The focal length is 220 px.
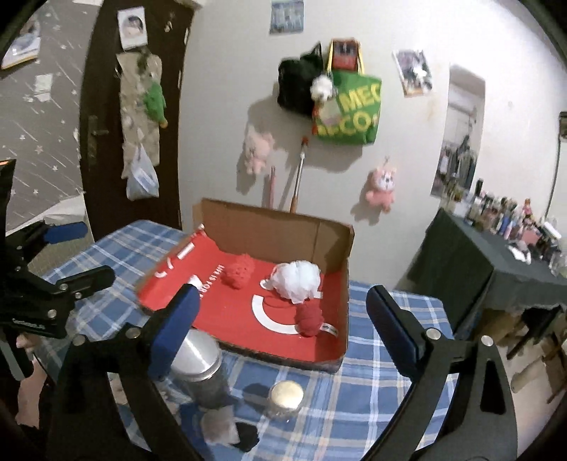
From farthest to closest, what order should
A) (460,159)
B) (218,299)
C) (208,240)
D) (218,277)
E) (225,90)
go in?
(225,90) > (460,159) > (208,240) > (218,277) > (218,299)

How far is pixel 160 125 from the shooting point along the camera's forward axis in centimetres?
112.6

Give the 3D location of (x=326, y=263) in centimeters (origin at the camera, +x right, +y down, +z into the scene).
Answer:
(10.2, 8.6, 49.1)

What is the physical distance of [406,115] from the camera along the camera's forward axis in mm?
961

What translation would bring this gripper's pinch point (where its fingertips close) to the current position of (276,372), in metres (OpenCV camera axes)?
(-0.010, 0.183, 0.147)

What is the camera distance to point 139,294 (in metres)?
0.310

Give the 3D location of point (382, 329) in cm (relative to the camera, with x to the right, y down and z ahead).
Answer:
(4.7, 4.9, 8.7)

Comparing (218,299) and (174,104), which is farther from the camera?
(174,104)

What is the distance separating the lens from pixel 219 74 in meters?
1.142

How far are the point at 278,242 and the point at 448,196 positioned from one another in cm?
118.7

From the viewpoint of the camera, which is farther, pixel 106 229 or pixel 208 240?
pixel 106 229

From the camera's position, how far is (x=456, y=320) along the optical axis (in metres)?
0.658

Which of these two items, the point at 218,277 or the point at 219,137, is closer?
the point at 218,277

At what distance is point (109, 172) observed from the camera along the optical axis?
901 millimetres

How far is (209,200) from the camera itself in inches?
19.41

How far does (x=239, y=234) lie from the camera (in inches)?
20.18

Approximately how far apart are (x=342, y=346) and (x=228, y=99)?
1.423m

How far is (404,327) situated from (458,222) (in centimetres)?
122.7

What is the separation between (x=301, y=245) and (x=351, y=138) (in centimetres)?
73.4

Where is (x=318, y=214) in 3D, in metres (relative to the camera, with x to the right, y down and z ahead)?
(0.231, -0.073, 1.362)

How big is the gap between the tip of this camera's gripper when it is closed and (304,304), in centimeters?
28.2

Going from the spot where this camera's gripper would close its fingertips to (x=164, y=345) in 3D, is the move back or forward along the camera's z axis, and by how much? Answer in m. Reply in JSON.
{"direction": "back", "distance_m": 0.062}

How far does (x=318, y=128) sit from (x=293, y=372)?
1.016 metres

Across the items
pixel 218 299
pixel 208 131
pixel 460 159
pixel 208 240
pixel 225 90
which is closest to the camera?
pixel 218 299

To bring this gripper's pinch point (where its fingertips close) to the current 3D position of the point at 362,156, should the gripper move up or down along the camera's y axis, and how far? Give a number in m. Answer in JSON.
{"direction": "up", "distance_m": 0.429}

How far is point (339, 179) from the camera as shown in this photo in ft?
4.053

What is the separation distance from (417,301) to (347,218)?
3.019ft
